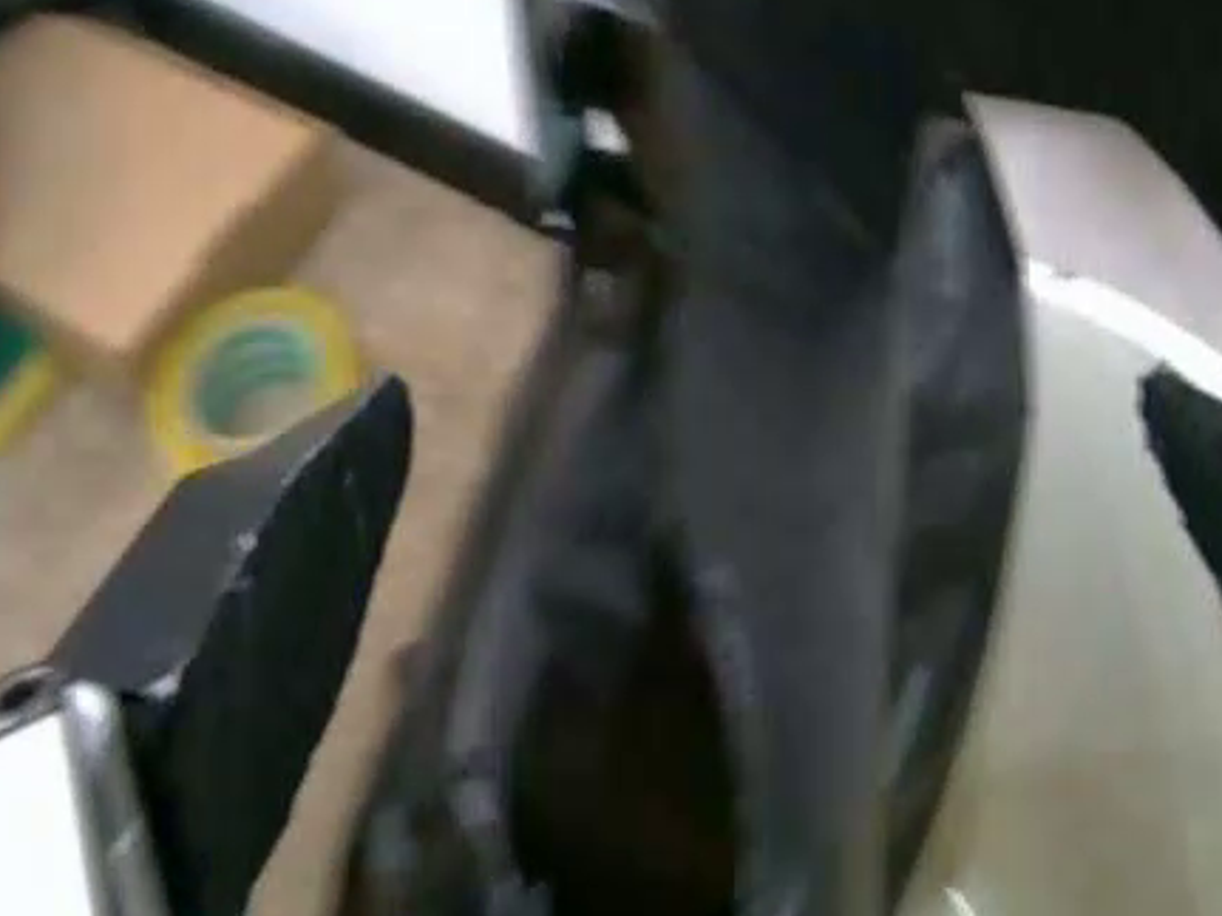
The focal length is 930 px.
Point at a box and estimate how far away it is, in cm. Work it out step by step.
Pixel: (117, 188)
Opposite edges: (43, 337), (174, 57)
Size in pixels = √((174 − 43)² + (337 − 57)²) = 309 px
Real size ≈ 20.7 cm
Depth = focal length × real size ÷ size in pixels = 930 × 20.7 ÷ 309 = 62.3 cm
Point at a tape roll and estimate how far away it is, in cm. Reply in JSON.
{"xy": [265, 358], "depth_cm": 61.2}
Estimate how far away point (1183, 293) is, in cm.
48.6
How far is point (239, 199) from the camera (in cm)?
63.8
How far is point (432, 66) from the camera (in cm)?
69.3
